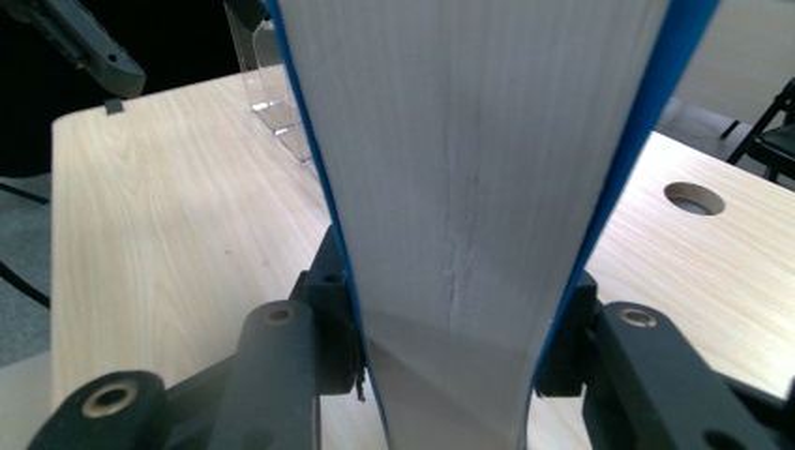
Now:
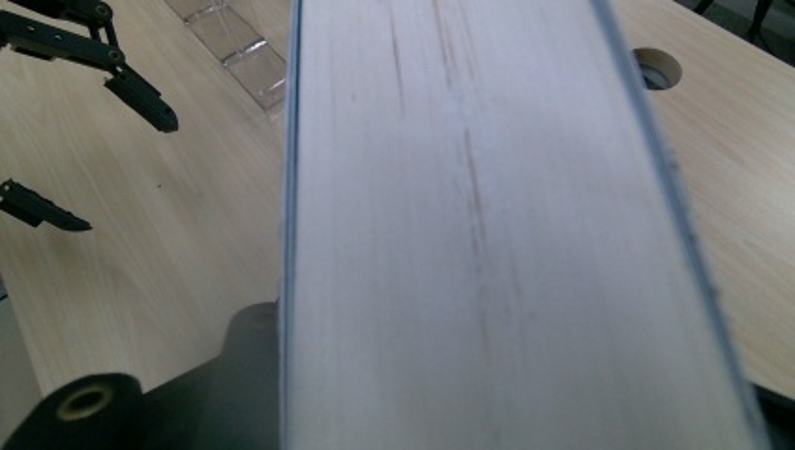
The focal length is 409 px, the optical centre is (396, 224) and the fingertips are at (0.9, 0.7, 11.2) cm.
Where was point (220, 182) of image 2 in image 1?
[286, 255]
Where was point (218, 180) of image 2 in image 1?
[285, 253]
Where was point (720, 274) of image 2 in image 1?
out of view
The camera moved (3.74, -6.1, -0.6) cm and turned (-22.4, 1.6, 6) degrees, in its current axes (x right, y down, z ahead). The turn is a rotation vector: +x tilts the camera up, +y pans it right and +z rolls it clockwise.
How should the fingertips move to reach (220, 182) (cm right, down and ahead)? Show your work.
Same point in image 1: (286, 255)
Lens distortion: small
Corrected for the turn = (286, 255) rotated by (22.4, -1.6, -6) degrees = (264, 103)
Disparity in y = 103 - 182 = -79 px
Pixels from centre = 103 - 224 = -121 px
Depth = (focal length * move down - pixels from centre * move ahead) / disparity = (409 * (-6.1) - (-121) * (-0.6)) / (-79) = (-2494.9 - 72.6) / (-79) = -2567.5 / (-79) = 32.5 cm
Right of the camera: about -14.1 cm
Down from the camera: about -3.3 cm
Offset = (right, down, depth) - fingertips = (-14.1, -3.3, 32.5) - (0.9, 0.7, 11.2) = (-15.0, -4.0, 21.3) cm
Would closing now pinch that exact spot? no
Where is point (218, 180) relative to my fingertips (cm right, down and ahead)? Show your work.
Same point in image 1: (285, 253)
Lens distortion: small
Corrected for the turn = (285, 253) rotated by (22.4, -1.6, -6) degrees = (262, 101)
Disparity in y = 101 - 180 = -79 px
Pixels from centre = 101 - 224 = -123 px
Depth = (focal length * move down - pixels from centre * move ahead) / disparity = (409 * (-6.1) - (-123) * (-0.6)) / (-79) = (-2494.9 - 73.8) / (-79) = -2568.7 / (-79) = 32.5 cm
Right of the camera = (x - centre x) * depth / focal length = (218 - 396) * 32.5 / 409 = -14.1 cm
Down from the camera = (y - centre y) * depth / focal length = (180 - 224) * 32.5 / 409 = -3.5 cm
Offset = (right, down, depth) - fingertips = (-14.1, -3.5, 32.5) - (0.9, 0.7, 11.2) = (-15.0, -4.2, 21.3) cm
Would closing now pinch that exact spot? no
